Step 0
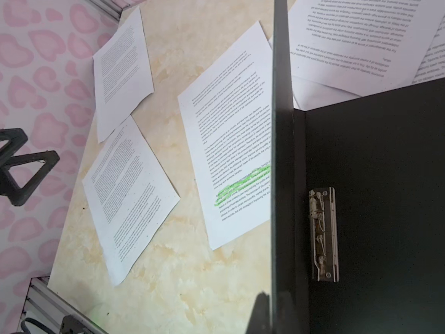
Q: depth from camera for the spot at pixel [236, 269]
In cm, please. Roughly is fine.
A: 36cm
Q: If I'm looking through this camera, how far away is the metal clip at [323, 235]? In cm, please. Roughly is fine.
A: 27cm
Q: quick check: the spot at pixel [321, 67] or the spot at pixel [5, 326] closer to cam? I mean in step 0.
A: the spot at pixel [321, 67]
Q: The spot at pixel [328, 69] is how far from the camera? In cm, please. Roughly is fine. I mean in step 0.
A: 33cm
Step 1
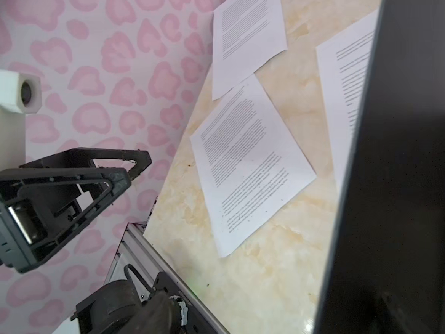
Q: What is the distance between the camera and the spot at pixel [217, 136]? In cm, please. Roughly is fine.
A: 55cm
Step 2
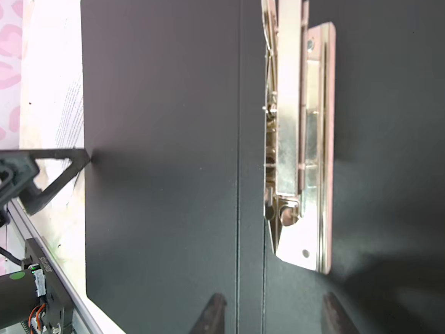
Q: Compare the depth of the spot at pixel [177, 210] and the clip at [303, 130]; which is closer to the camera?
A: the clip at [303, 130]
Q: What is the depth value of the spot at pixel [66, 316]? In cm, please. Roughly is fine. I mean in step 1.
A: 71cm
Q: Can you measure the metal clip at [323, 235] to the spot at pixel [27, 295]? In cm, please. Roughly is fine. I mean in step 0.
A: 80cm
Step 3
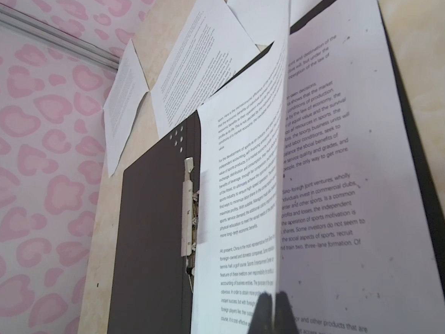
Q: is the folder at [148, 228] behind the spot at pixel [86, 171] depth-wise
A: no
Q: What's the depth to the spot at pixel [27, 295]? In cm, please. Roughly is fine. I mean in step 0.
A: 76cm
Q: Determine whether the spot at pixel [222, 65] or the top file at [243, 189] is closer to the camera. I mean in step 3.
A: the top file at [243, 189]
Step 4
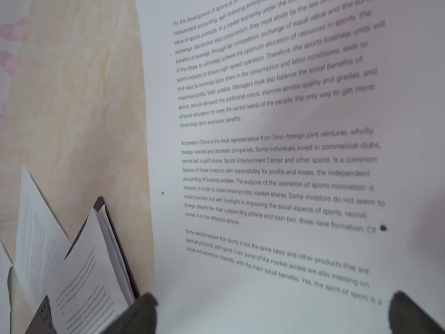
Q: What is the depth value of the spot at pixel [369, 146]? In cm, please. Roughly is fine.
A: 11cm
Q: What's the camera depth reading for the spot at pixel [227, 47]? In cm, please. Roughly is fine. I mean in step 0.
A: 47cm
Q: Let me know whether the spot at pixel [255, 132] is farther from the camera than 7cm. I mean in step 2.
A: yes
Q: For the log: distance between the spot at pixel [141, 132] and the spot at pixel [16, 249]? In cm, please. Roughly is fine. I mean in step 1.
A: 51cm
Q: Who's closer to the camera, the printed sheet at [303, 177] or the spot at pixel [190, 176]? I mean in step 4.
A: the printed sheet at [303, 177]
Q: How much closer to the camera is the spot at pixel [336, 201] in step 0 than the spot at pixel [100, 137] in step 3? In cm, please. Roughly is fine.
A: 52cm
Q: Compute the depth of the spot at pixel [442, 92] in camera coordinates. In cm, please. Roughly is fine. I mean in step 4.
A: 9cm
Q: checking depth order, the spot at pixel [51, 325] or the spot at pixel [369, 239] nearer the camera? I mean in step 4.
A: the spot at pixel [369, 239]
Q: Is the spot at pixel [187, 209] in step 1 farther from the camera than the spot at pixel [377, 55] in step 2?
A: yes
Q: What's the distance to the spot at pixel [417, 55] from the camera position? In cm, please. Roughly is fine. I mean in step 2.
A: 8cm
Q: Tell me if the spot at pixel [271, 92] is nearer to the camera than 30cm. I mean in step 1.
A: no
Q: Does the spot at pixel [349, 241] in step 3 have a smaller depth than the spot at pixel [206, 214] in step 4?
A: yes
